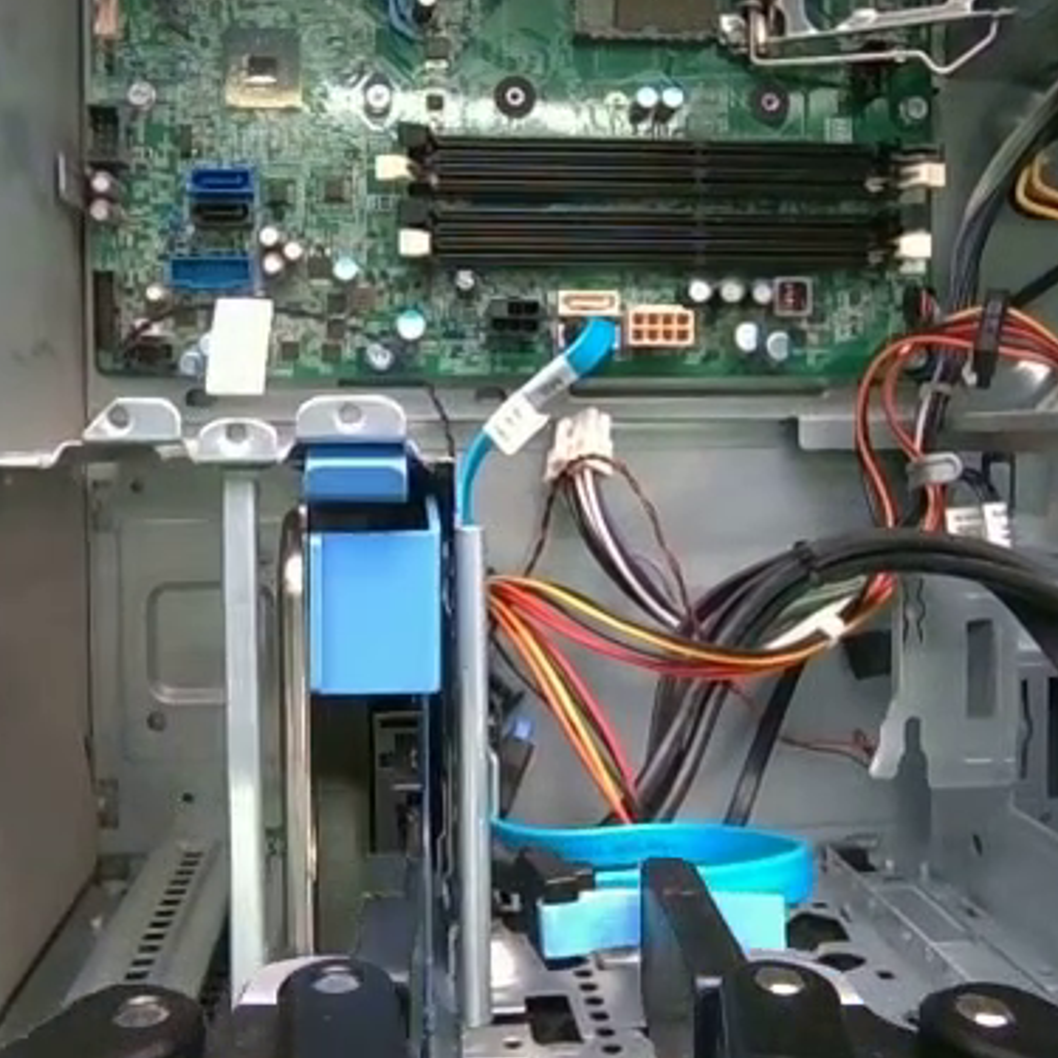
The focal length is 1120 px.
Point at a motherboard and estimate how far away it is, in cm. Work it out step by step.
Position in the image: (433, 97)
Edge pixels: (88, 78), (932, 78)
Size in the image = 932 - 88 = 844 px
True size: about 24.3 cm
Distance = focal length * true size / size in the image = 1120 * 24.3 / 844 = 32.2 cm
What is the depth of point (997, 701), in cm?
29.0
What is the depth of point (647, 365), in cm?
32.3
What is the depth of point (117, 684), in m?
0.327
